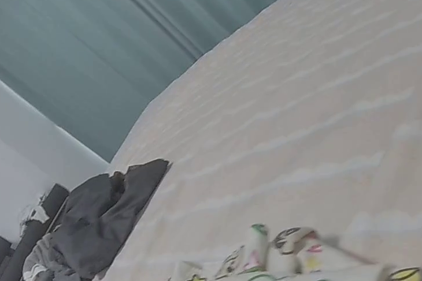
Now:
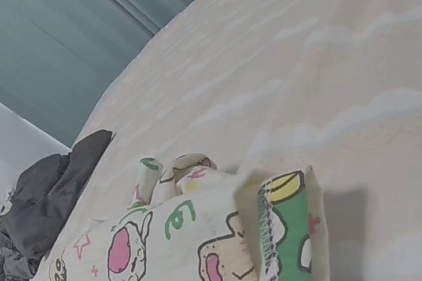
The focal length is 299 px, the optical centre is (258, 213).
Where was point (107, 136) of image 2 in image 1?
[164, 165]
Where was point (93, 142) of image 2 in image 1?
[151, 171]
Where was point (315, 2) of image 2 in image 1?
[389, 75]
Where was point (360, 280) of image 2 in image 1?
out of view
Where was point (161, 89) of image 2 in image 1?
[224, 128]
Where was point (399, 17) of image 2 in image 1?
out of view
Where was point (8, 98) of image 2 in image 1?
[46, 106]
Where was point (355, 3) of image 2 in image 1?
out of view
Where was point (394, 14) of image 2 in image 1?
out of view
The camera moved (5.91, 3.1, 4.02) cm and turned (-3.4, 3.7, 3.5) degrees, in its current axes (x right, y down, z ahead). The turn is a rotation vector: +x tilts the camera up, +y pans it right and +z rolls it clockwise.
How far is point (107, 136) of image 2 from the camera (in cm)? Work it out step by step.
Same point in image 1: (164, 165)
Lens distortion: too large to triangulate
Estimated depth ≈ 55.7 cm
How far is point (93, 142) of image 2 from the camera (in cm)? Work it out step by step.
Same point in image 1: (151, 171)
Lens distortion: too large to triangulate
Estimated depth ≈ 54.2 cm
